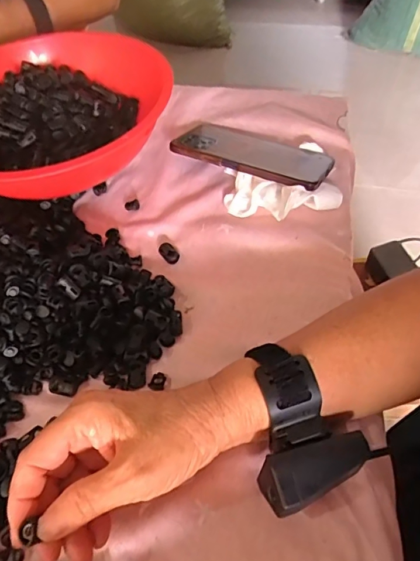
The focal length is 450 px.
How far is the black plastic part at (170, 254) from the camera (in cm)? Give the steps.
Edge pixels: (160, 244), (177, 261)
Actual span across the line of sight ≈ 2.3 cm
Span in the image = sqrt((177 - 160)^2 + (261 - 244)^2) = 24 px
Depth = focal length * actual span / span in the image = 450 * 2.3 / 24 = 43.1 cm
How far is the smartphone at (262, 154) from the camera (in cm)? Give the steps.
Edge pixels: (181, 135), (327, 175)
Actual span across the line of sight ≈ 16.2 cm
Span in the image = sqrt((327 - 181)^2 + (175 - 135)^2) = 151 px
Depth = focal length * actual span / span in the image = 450 * 16.2 / 151 = 48.3 cm
